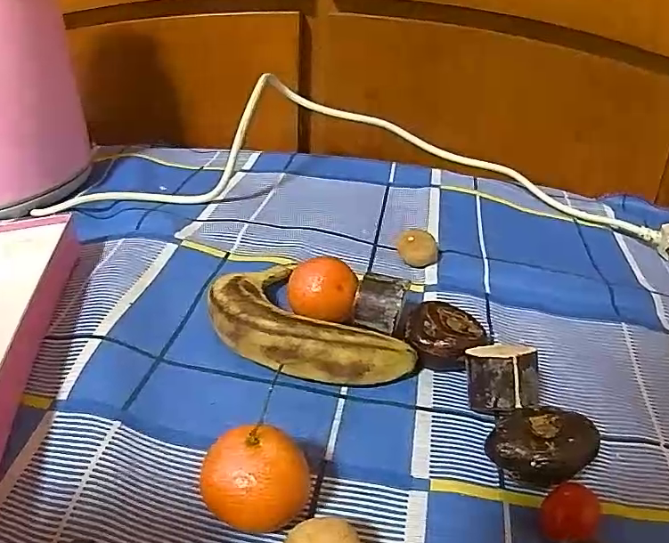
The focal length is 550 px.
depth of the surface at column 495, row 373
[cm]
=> About 23.4 cm
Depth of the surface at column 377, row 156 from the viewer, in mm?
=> About 554 mm
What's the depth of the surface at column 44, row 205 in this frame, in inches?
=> About 16.7 in
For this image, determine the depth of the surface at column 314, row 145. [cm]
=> About 56.6 cm
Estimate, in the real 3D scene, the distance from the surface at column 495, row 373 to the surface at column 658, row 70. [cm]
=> About 41.9 cm
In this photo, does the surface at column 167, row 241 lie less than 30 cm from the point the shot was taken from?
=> Nope
